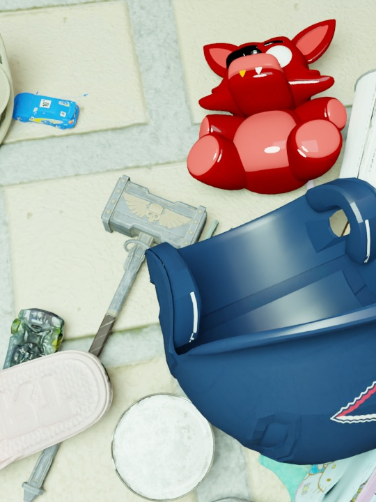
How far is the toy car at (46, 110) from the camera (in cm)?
68.4
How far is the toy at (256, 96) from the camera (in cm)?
67.2
